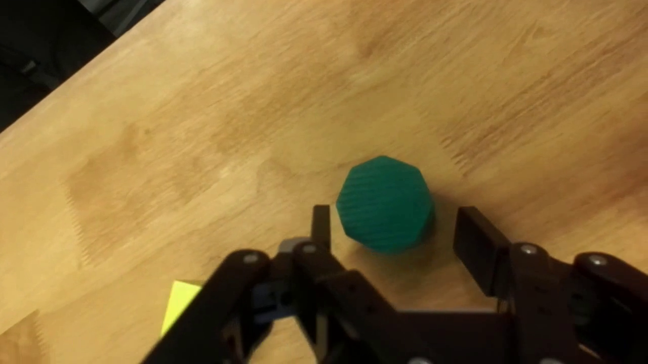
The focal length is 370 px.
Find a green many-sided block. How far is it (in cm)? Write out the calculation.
Position in the image: (386, 204)
Edges: (369, 248), (405, 163)
Span in pixels = √((405 - 369)² + (248 - 163)²) = 92 px
Real span ≈ 3.7 cm
Depth = focal length × real span / span in pixels = 370 × 3.7 / 92 = 14.9 cm
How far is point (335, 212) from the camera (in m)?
0.19
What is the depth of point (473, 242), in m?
0.15
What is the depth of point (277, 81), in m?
0.22
